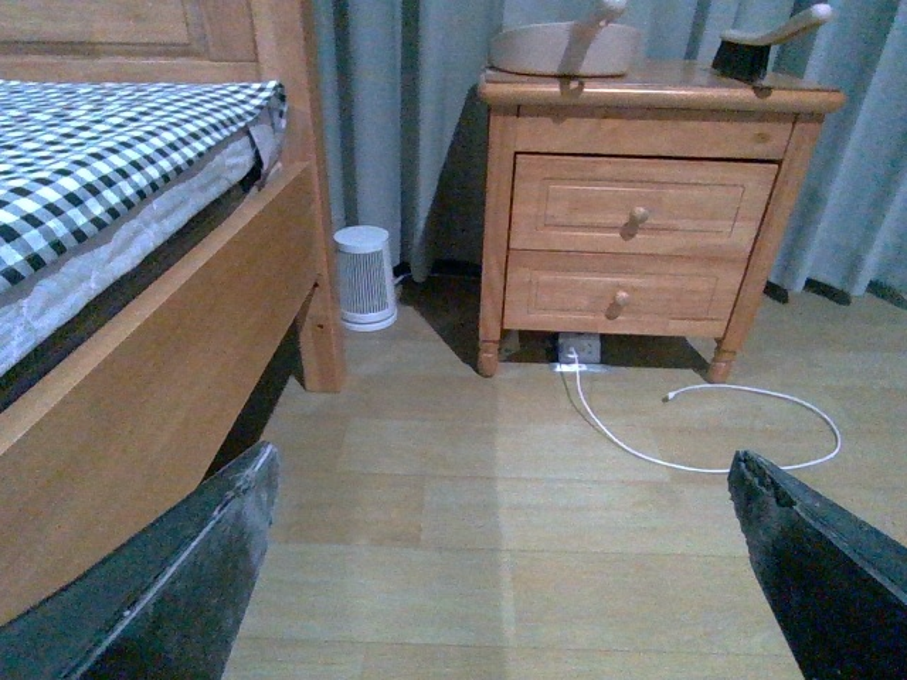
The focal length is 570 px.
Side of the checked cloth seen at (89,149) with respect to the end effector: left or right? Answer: The answer is left.
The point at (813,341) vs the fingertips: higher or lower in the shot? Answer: The point at (813,341) is higher in the shot.
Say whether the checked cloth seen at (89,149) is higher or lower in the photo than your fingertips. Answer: The checked cloth seen at (89,149) is higher in the photo.
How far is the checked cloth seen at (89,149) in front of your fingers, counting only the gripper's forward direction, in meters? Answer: Close to 0.335 meters.
